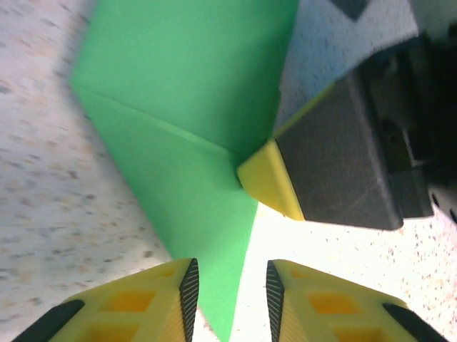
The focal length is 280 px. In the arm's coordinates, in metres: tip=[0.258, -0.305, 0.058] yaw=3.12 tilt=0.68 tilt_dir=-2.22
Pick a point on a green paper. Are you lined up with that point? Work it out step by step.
Green paper: at (176, 78)
Where the gripper would land if lowered straight down: (192, 246)
Gap right in the picture: about -0.009 m
Gap up in the picture: about 0.082 m
Picture right, in the arm's axes = (cos(yaw), sin(yaw)) = (cos(3.12), sin(3.12)) = (-1.000, 0.022)
Picture up, in the arm's axes = (-sin(yaw), cos(yaw)) = (-0.022, -1.000)
Move = gap right * picture right + gap up * picture up = -0.009 * (-1.000, 0.022) + 0.082 * (-0.022, -1.000) = (0.007, -0.082) m
Target = tip + move = (0.258, -0.305) + (0.007, -0.082) = (0.265, -0.387) m
Length of the move = sqrt(0.007^2 + (-0.082)^2) = 0.082 m
Lined up (within 0.02 m)? 0.082 >= 0.02, so no
